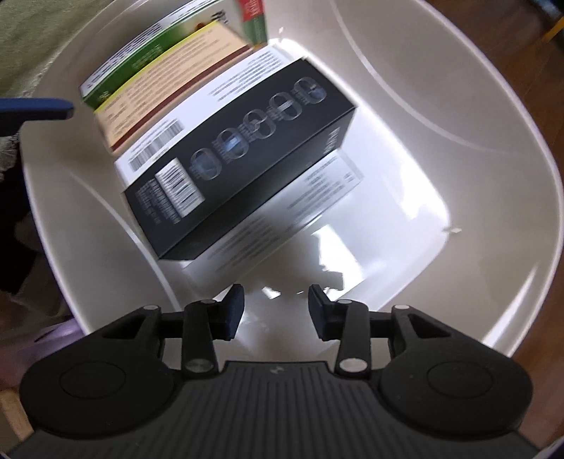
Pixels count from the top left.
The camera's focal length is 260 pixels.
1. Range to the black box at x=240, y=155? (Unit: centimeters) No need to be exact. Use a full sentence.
The black box at x=240, y=155 lies at roughly 15cm from the camera.
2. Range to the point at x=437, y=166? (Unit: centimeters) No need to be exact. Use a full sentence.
The point at x=437, y=166 lies at roughly 20cm from the camera.
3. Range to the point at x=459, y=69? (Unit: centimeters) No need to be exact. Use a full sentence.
The point at x=459, y=69 lies at roughly 12cm from the camera.
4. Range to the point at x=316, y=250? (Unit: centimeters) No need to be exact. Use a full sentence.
The point at x=316, y=250 lies at roughly 21cm from the camera.
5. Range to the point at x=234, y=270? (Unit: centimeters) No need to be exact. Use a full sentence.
The point at x=234, y=270 lies at roughly 21cm from the camera.
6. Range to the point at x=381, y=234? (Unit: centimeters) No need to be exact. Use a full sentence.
The point at x=381, y=234 lies at roughly 21cm from the camera.
